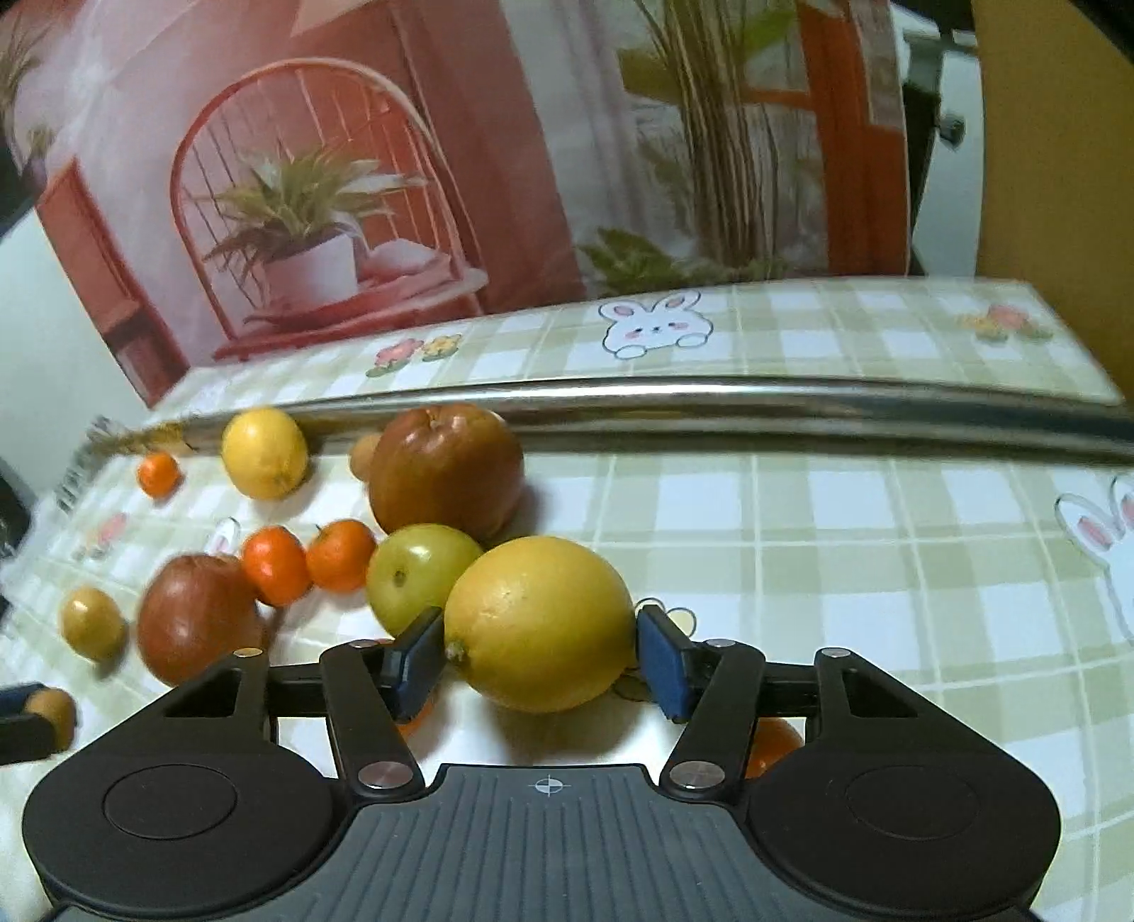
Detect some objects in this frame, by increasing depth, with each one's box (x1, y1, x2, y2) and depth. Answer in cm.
- yellow round fruit: [444, 536, 635, 713]; 12.4 cm
- reddish brown apple: [136, 554, 264, 686]; 17.9 cm
- metal rod: [91, 376, 1134, 462]; 18.3 cm
- reddish brown apple: [369, 404, 524, 544]; 20.3 cm
- small orange fruit: [241, 526, 311, 607]; 21.9 cm
- small orange fruit: [306, 519, 376, 593]; 22.0 cm
- yellow round fruit: [221, 407, 308, 500]; 27.1 cm
- small orange fruit: [137, 452, 181, 499]; 34.0 cm

